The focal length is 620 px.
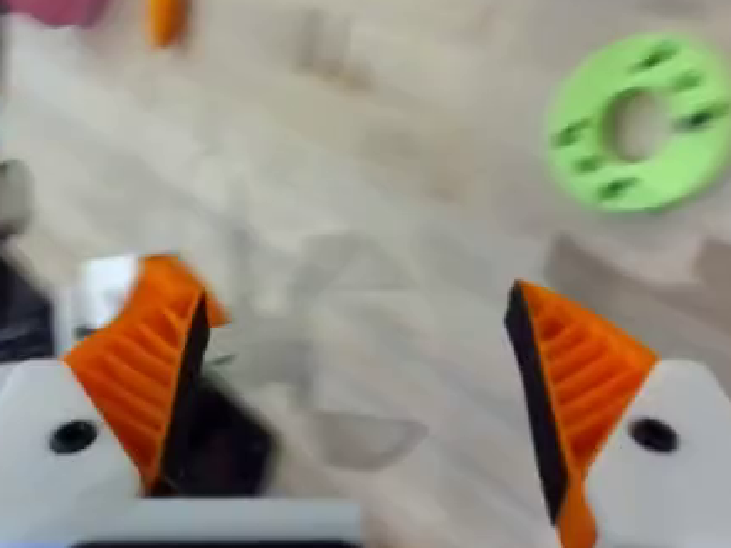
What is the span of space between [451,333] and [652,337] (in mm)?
125

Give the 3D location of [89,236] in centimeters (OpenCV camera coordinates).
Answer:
(-31.4, -4.3, 69.1)

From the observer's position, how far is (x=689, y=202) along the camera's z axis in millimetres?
322

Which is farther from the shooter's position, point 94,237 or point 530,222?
point 94,237

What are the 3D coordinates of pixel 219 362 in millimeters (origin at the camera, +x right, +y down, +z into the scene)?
(-136, 82, 570)

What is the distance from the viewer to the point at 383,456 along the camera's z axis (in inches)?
18.28

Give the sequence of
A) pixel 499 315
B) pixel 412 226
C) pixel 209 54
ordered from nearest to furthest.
pixel 499 315 → pixel 412 226 → pixel 209 54

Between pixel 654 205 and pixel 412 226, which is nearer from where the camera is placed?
pixel 654 205

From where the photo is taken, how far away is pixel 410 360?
0.44 meters

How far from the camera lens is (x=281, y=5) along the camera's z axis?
1.582ft

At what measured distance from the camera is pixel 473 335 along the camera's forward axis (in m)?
0.41

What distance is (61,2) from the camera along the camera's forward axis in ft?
2.08

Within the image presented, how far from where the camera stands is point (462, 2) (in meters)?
0.39

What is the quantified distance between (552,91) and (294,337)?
0.900 ft

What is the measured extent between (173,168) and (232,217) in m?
0.10

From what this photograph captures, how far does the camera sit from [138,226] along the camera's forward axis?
63.1 centimetres

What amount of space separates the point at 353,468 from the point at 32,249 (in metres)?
0.54

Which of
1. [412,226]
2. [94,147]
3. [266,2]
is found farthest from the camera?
[94,147]

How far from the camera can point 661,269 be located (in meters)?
0.33

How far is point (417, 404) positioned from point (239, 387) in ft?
0.63

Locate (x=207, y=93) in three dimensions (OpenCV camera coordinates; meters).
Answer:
(-0.142, -0.162, 0.546)

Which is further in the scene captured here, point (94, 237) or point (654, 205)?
point (94, 237)

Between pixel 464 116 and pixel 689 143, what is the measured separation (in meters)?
0.14
